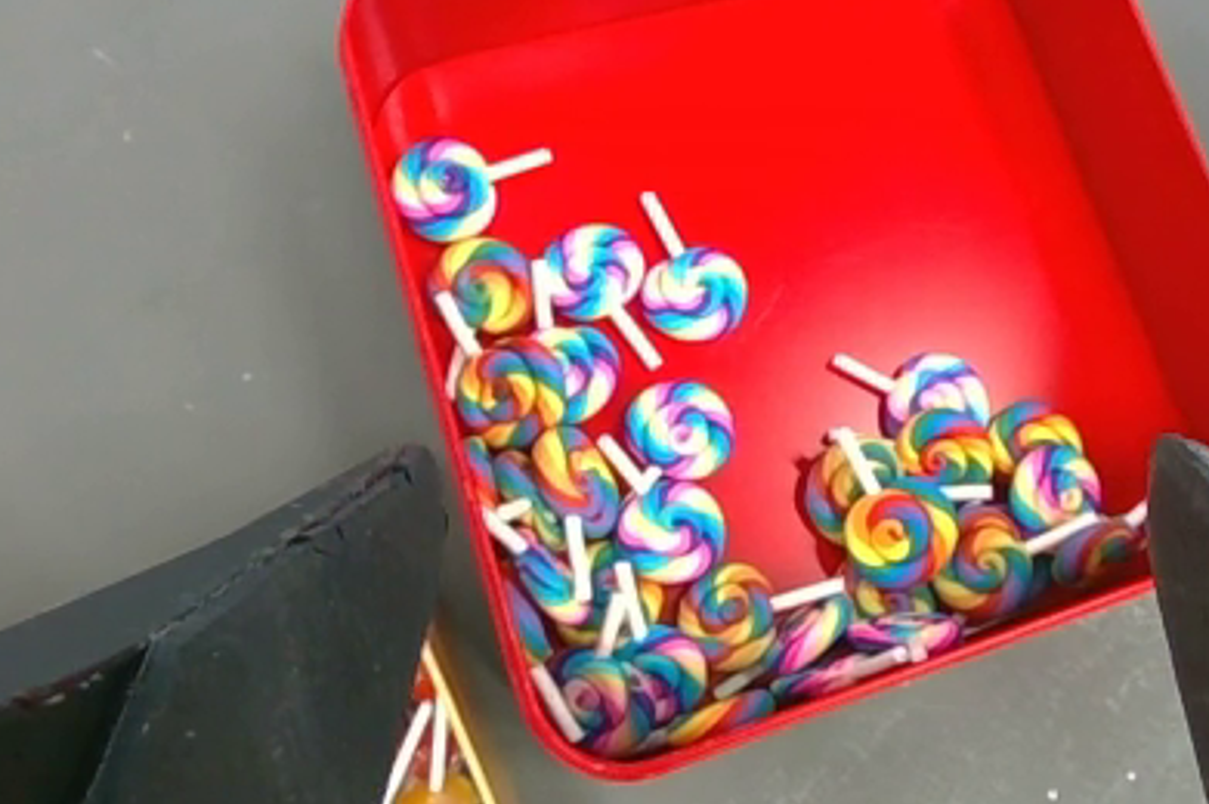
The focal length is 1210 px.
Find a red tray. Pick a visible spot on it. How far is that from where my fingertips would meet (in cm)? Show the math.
Where the fingertips would meet: pixel (790, 473), depth ≈ 14.9 cm
Red tray: pixel (740, 38), depth ≈ 33.5 cm
Ahead = object depth − fingertip depth = 33.5 − 14.9 = 18.6 cm
Right of the fingertips ≈ -1.3 cm
Down from the fingertips ≈ -9.6 cm
Straight-line distance = √(ahead² + right² + down²) = √(18.6² + (-1.3)² + (-9.6)²) = 21.0 cm
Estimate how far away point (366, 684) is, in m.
0.123
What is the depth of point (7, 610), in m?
0.276
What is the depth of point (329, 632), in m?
0.114
